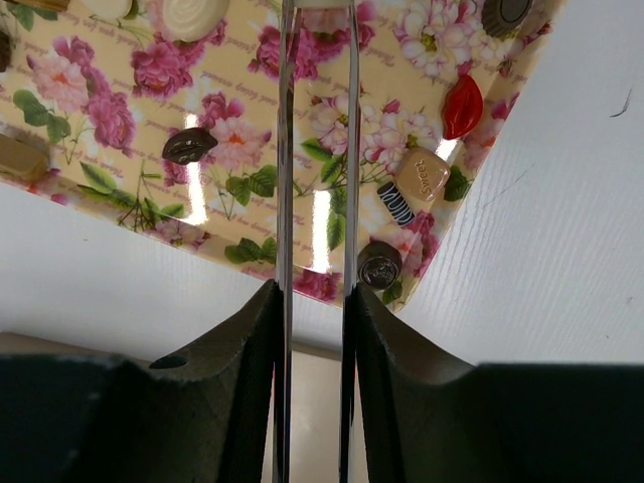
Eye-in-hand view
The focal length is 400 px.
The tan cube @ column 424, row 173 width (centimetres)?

2.6

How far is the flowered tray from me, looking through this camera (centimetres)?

22.4

